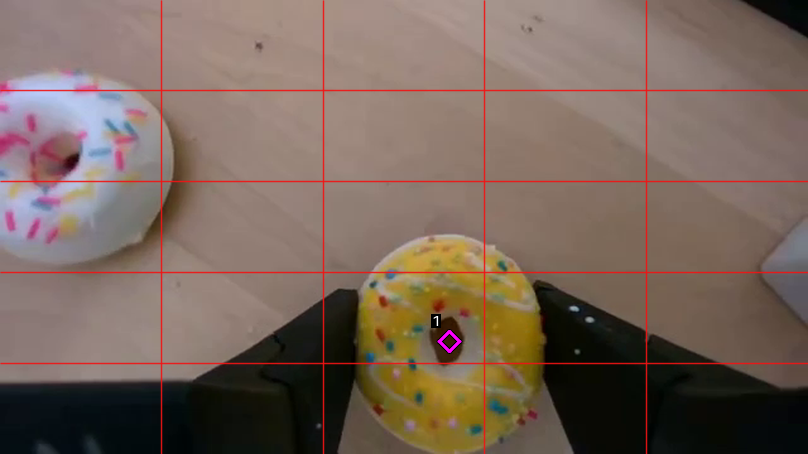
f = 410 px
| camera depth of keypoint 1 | 0.09 metres |
